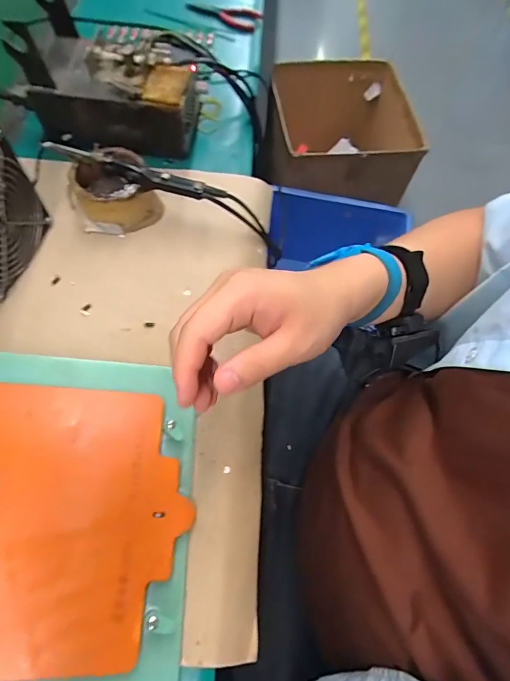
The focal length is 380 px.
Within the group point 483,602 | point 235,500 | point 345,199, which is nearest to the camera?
point 483,602

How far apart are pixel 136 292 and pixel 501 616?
0.384 metres

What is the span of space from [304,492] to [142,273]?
0.313m

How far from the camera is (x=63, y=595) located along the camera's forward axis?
0.841 ft

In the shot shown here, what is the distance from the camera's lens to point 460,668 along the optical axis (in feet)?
0.674

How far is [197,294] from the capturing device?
0.409 metres

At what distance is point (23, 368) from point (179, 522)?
0.613ft

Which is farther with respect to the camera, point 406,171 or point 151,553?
point 406,171

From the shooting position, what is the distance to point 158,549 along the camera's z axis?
11.20 inches

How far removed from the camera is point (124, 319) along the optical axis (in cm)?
38.9

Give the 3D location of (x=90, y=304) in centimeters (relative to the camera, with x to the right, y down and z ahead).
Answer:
(-17.1, -3.6, 39.2)

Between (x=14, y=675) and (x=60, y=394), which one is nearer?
(x=14, y=675)

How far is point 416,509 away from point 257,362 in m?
0.164

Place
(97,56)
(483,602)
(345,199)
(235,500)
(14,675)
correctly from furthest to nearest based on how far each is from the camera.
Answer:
(345,199) > (97,56) > (235,500) > (14,675) > (483,602)

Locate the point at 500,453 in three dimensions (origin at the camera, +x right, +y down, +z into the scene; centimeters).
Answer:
(15.0, 6.9, 23.1)

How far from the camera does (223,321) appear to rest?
0.239 meters

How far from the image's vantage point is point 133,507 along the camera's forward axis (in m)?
0.294

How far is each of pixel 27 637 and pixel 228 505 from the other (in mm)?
161

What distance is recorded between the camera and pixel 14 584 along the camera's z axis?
0.818 feet

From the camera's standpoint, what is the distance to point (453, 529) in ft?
0.791

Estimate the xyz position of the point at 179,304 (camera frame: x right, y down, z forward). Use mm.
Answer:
(-80, -38, 401)

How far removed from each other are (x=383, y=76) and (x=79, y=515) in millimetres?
1497

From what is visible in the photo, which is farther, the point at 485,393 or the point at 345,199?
the point at 345,199
